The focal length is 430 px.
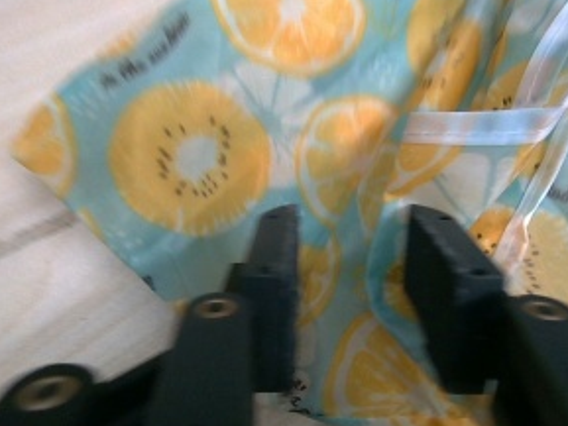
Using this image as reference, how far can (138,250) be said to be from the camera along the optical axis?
0.105 meters

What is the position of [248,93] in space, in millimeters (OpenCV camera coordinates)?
(-10, -34, 123)

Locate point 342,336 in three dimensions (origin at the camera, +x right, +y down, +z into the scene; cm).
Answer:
(1.4, 3.0, 10.2)

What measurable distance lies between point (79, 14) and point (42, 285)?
90 mm

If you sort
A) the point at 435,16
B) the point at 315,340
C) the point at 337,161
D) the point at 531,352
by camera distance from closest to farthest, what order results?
1. the point at 531,352
2. the point at 315,340
3. the point at 337,161
4. the point at 435,16

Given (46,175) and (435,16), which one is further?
(435,16)

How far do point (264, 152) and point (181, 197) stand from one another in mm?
27

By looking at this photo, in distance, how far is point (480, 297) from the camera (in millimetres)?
72

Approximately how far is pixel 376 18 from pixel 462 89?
0.038 metres

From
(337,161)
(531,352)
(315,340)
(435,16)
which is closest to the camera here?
(531,352)

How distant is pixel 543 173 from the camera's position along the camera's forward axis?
11.5cm

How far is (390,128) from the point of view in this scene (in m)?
0.125

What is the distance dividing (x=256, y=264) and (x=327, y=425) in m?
0.049

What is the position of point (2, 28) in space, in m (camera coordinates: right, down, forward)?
(-0.091, -0.060, 0.145)

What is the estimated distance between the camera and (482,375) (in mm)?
74

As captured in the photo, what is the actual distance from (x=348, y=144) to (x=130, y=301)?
0.254 ft

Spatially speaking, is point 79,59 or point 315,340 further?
point 79,59

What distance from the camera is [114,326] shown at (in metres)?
0.122

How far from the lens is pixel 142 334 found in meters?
0.122

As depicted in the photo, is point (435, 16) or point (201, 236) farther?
point (435, 16)

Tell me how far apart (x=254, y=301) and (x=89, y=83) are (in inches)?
2.80

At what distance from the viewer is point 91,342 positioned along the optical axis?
0.396 ft

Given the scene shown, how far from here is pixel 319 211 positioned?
0.393ft
